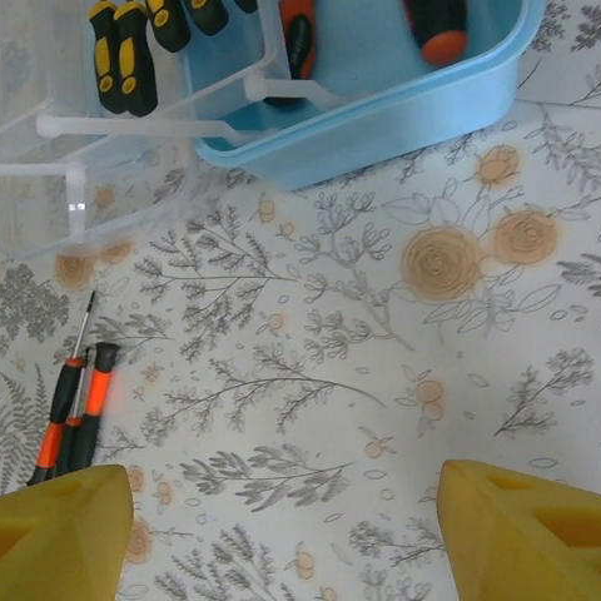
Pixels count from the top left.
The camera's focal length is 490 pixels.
Input: If the image were cropped to keep only x >= width / 2, would the orange screwdrivers seen at [63, 391] be cut out?
Output: yes
Input: To move the orange screwdrivers seen at [63, 391] away from the middle of the image, do I slide it right or left?
Output: left
